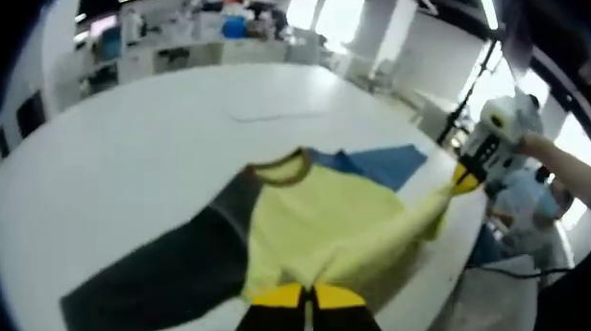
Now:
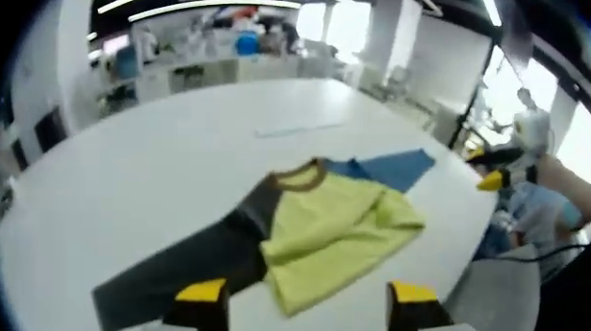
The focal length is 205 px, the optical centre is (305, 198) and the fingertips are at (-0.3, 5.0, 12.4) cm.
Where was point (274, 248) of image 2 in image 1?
[252, 253]
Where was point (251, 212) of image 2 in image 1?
[225, 210]
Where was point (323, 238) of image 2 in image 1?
[308, 242]
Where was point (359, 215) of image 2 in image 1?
[348, 215]
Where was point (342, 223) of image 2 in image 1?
[329, 224]
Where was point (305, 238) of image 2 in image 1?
[287, 241]
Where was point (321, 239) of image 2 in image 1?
[305, 243]
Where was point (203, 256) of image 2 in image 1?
[171, 262]
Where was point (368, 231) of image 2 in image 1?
[358, 235]
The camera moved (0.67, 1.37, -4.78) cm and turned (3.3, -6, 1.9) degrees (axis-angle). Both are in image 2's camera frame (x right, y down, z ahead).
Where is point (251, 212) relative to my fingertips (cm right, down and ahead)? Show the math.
Same point in image 1: (225, 210)
Lens distortion: small
Without the rotation = (225, 210) rotated by (-3.3, 6, -1.9) degrees = (249, 224)
Shift in y = 224 - 212 = 12 px
Pixels from centre = 224 - 198 = 26 px
Depth = (focal length * move down - pixels from centre * move ahead) / shift = (205 * 1.37 - 26 * (-4.78)) / 12 = (280.85 - (-124.28)) / 12 = 405.13 / 12 = 33.8 cm
Right of the camera ~ -9.2 cm
Down from the camera ~ 2.3 cm
Offset = (right, down, depth) - fingertips = (-9.2, 2.3, 33.8) - (-0.3, 5.0, 12.4) = (-8.9, -2.7, 21.4) cm
Would the fingertips close on that exact spot? no
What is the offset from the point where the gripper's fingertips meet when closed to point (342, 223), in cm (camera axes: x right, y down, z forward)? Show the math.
Same point in image 1: (329, 224)
Lens distortion: small
Without the rotation = (329, 224) rotated by (-3.3, 6, -1.9) degrees = (353, 236)
Shift in y = 236 - 223 = 13 px
Pixels from centre = 236 - 198 = 38 px
Depth = (focal length * move down - pixels from centre * move ahead) / shift = (205 * 1.37 - 38 * (-4.78)) / 13 = (280.85 - (-181.64)) / 13 = 462.49 / 13 = 35.6 cm
Right of the camera = (x - centre x) * depth / focal length = (342 - 305) * 35.6 / 205 = 6.4 cm
Down from the camera = (y - centre y) * depth / focal length = (223 - 198) * 35.6 / 205 = 4.3 cm
Offset = (right, down, depth) - fingertips = (6.4, 4.3, 35.6) - (-0.3, 5.0, 12.4) = (6.7, -0.7, 23.2) cm
Would the fingertips close on that exact spot? no
